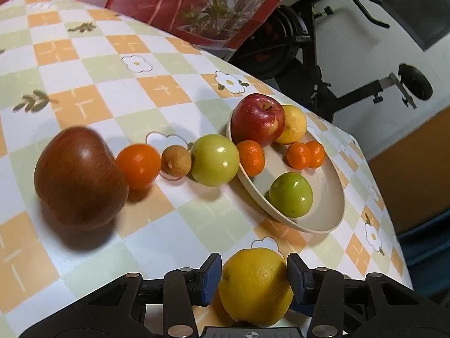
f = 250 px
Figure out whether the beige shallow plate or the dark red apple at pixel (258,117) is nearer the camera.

the dark red apple

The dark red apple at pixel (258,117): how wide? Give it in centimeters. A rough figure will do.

6 cm

